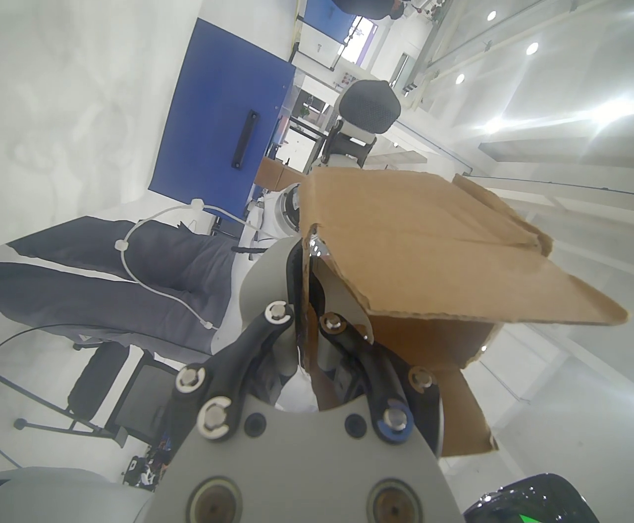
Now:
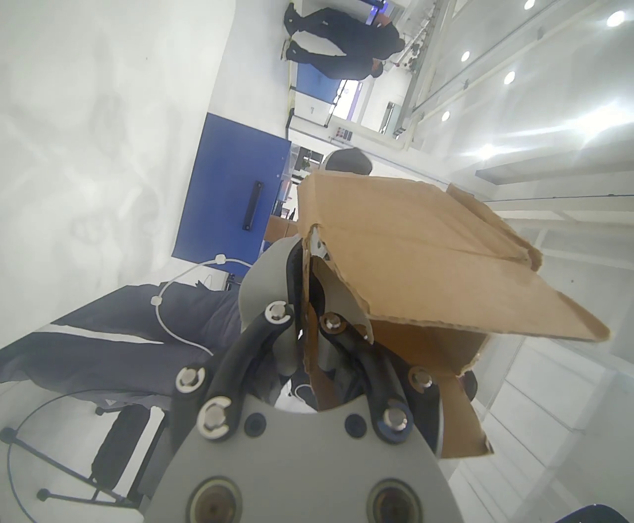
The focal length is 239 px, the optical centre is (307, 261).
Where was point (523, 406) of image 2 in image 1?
[478, 372]
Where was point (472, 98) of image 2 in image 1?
[491, 63]
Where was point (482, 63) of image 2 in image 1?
[508, 25]
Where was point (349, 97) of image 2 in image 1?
[362, 40]
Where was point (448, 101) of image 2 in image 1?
[465, 61]
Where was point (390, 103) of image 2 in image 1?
[404, 54]
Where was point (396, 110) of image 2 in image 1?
[410, 63]
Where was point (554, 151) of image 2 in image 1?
[560, 135]
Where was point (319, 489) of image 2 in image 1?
on the gripper
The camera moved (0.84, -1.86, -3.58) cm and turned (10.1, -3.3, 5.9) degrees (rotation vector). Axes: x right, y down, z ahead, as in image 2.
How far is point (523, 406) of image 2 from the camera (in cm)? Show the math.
In image 1: (478, 372)
Lens distortion: too large to triangulate
Depth by eye ≈ 420.7 cm
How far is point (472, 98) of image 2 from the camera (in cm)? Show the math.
In image 1: (491, 63)
Lens distortion: too large to triangulate
Depth by eye ≈ 481.9 cm
